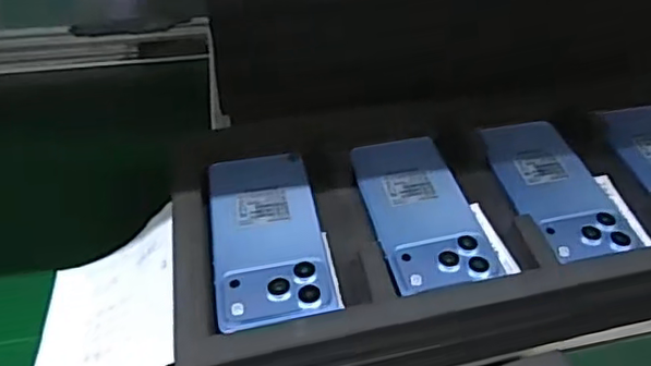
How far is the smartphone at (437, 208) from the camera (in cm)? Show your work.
Edge pixels: (394, 141), (454, 285)
Physical span across the line of sight ≈ 11.6 cm
Span in pixels = √((454 - 394)² + (285 - 141)²) = 156 px
Focal length ≈ 660 px
Depth = focal length × physical span / span in pixels = 660 × 11.6 / 156 = 49.1 cm
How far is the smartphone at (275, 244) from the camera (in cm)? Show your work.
Edge pixels: (245, 159), (280, 323)
Physical span across the line of sight ≈ 12.0 cm
Span in pixels = √((280 - 245)² + (323 - 159)²) = 168 px
Depth = focal length × physical span / span in pixels = 660 × 12.0 / 168 = 47.1 cm
